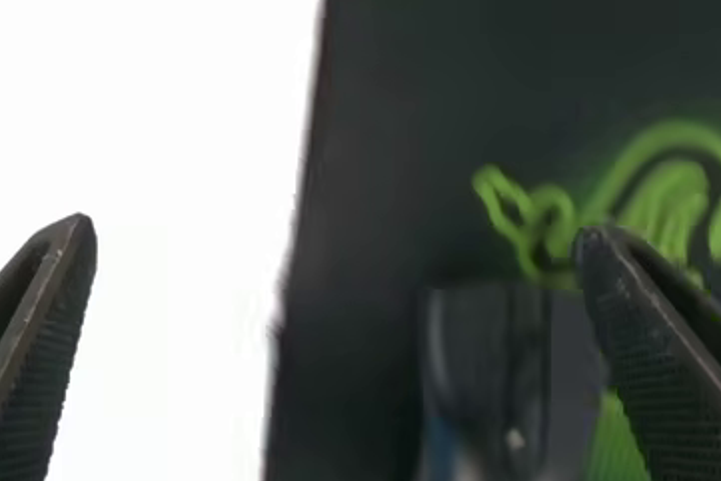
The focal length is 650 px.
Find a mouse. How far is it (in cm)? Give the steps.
Position in the image: (510, 356)
Edges: (421, 428), (591, 443)
Size in pixels = √((591 − 421)² + (443 − 428)²) = 171 px
Physical size ≈ 5.0 cm
Depth = focal length × physical size ÷ size in pixels = 650 × 5.0 ÷ 171 = 19.0 cm
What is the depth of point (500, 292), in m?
0.188
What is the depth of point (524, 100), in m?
0.198
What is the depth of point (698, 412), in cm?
8.5
